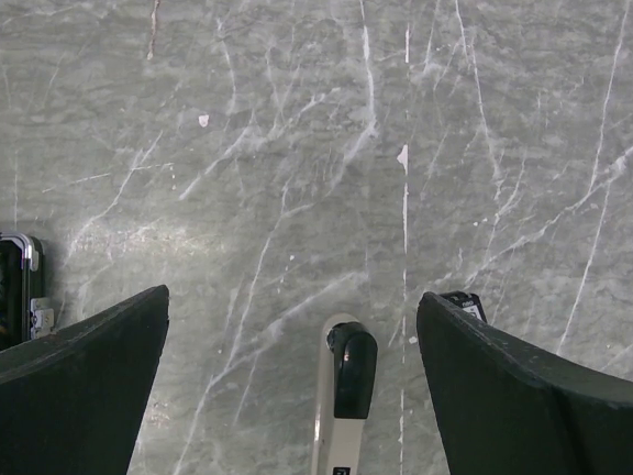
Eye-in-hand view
- viewer distance to point (x=93, y=461) (cm): 9.7
- point (x=548, y=185) range from camera (cm): 41.8
- point (x=146, y=298) depth value (cm): 13.0
- point (x=370, y=4) depth estimate (cm): 39.9
- farther from camera (point (x=444, y=356) vs point (x=85, y=255)): point (x=85, y=255)
